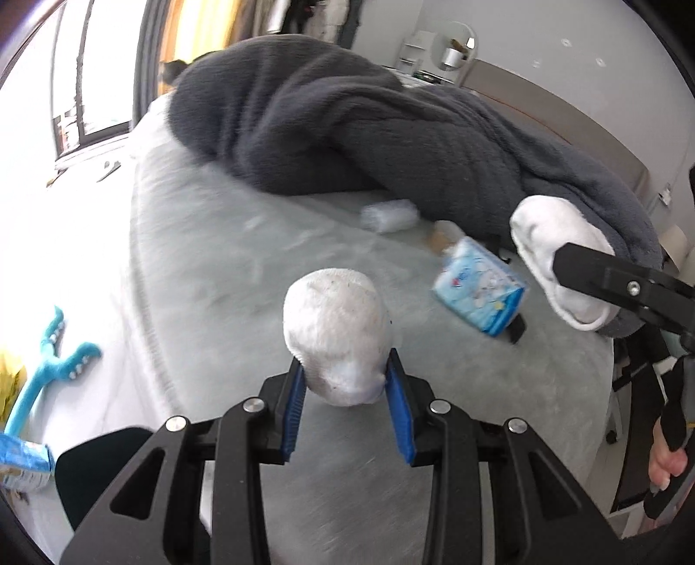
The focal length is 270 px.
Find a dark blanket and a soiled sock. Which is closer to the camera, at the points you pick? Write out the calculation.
Dark blanket: pixel (347, 122), depth ~ 22.2 cm
Soiled sock: pixel (337, 335), depth ~ 10.1 cm
Compare the depths: 10.1 < 22.2
Answer: soiled sock
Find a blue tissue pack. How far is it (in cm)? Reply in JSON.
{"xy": [477, 287], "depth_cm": 19.9}
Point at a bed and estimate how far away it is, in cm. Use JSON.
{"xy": [217, 269], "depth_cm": 18.0}
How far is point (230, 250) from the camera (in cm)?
19.6
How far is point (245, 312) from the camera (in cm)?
16.1
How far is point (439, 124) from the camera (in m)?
0.278
